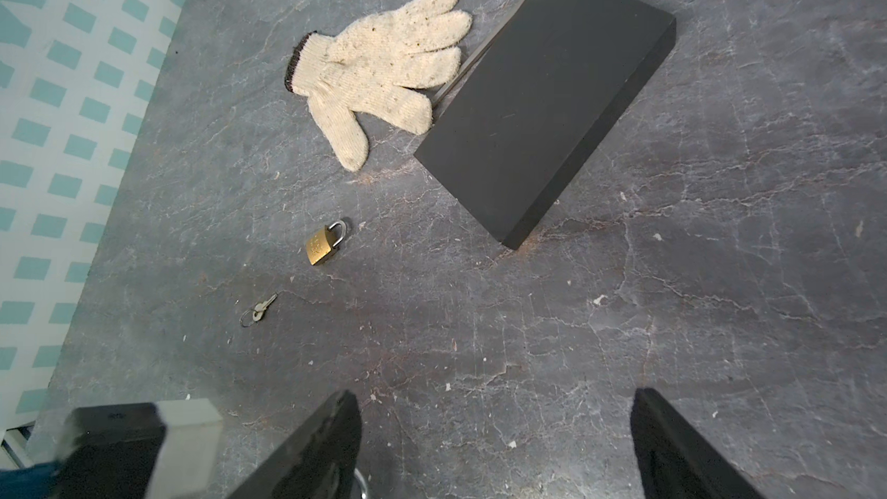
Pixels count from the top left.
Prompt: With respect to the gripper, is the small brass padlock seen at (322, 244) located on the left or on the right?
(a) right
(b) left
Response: b

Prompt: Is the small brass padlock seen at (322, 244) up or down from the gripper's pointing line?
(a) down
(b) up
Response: a

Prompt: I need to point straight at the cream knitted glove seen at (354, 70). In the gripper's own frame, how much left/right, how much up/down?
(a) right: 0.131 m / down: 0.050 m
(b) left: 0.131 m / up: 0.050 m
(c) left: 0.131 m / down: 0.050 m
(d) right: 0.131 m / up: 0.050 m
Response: b

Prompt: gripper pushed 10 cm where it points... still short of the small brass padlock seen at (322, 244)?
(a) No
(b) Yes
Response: b

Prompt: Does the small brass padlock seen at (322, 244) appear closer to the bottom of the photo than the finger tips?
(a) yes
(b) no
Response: b

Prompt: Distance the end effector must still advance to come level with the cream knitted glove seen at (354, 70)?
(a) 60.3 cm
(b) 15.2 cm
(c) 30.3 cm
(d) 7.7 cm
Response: c

